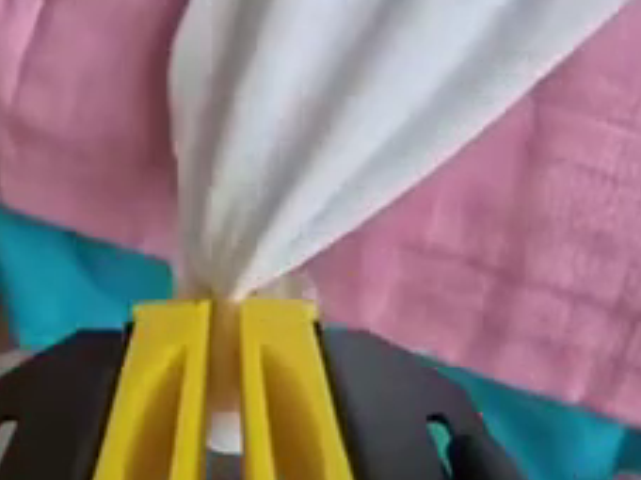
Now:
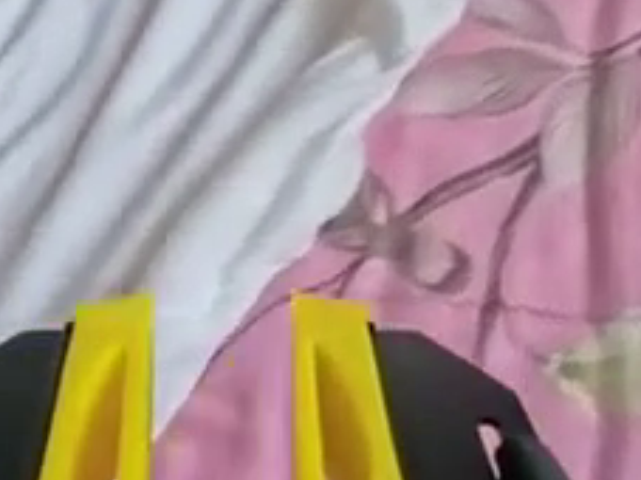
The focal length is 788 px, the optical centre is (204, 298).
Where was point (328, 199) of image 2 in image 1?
out of view
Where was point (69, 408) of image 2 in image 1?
moved
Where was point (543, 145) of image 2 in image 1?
out of view
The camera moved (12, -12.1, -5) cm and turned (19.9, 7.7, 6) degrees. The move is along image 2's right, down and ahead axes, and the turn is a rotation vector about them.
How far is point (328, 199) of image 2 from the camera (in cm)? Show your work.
Match in image 1: out of view, so can't triangulate
Estimated depth ≈ 25.3 cm
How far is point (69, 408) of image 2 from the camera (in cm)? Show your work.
Match in image 1: it moved, so can't triangulate
Estimated depth ≈ 9.4 cm
